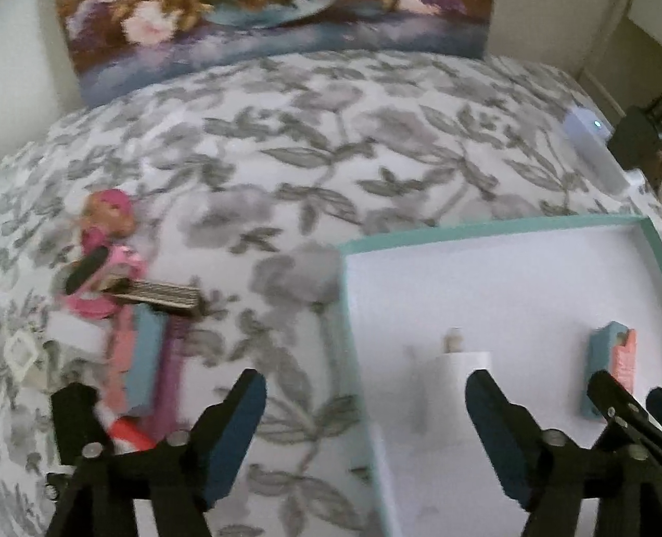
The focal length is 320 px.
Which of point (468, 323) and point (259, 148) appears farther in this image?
point (259, 148)

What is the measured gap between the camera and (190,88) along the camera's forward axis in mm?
331

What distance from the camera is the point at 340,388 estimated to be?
177mm

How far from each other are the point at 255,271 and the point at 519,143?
27.5cm

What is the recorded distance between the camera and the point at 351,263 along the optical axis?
0.207 metres

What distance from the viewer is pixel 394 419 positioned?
16.3cm

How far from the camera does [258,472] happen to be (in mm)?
156

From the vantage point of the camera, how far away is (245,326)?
196 mm

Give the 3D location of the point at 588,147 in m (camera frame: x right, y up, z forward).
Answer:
(0.281, 0.143, 0.253)

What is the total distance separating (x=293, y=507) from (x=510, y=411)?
141 millimetres

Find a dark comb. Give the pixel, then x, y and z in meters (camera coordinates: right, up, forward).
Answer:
[163,294], at (-0.109, -0.015, 0.187)

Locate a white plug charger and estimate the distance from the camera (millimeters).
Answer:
(462,366), 134 millimeters

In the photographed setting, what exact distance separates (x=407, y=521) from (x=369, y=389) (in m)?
0.084

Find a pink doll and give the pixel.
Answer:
[104, 245]

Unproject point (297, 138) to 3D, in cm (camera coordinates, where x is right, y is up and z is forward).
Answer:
(-3.2, 11.6, 26.8)

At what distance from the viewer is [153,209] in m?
0.244

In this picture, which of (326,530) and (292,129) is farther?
(292,129)

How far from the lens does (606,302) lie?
0.601 ft

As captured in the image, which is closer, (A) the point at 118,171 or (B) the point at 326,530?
(B) the point at 326,530

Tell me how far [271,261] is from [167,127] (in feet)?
0.732
